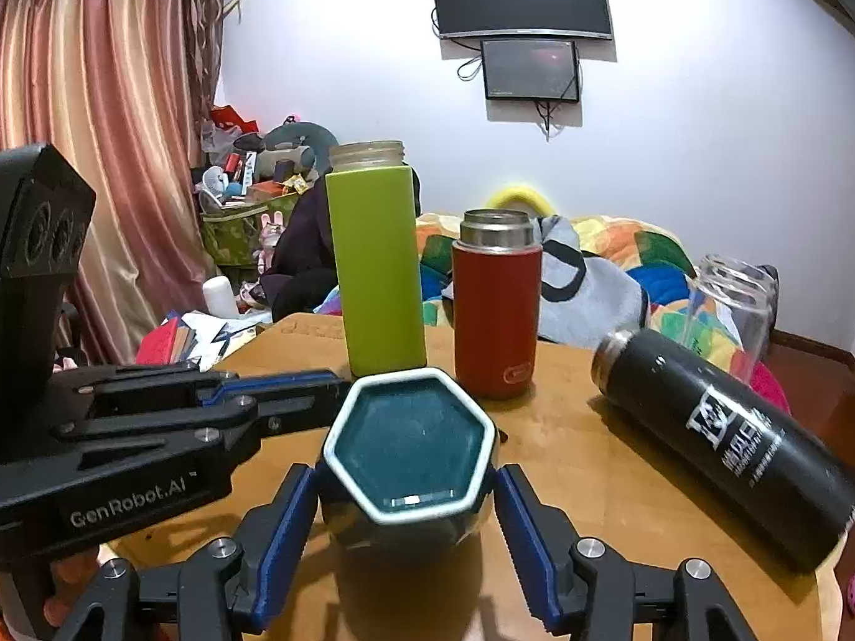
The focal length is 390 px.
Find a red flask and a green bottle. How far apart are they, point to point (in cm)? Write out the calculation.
Red flask: pixel (498, 250), depth ≈ 22.0 cm
Green bottle: pixel (370, 183), depth ≈ 22.7 cm
Offset in the image plane ≈ 9.3 cm
Depth offset = 22.7 − 22.0 = 0.7 cm
Distance = √(offset in the image plane² + depth offset²) = √(9.3² + 0.7²) = 9.3 cm
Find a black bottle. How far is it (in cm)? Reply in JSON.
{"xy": [684, 401], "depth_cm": 17.6}
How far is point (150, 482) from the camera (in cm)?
7.6
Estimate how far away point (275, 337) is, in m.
0.405
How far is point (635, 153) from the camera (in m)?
1.208
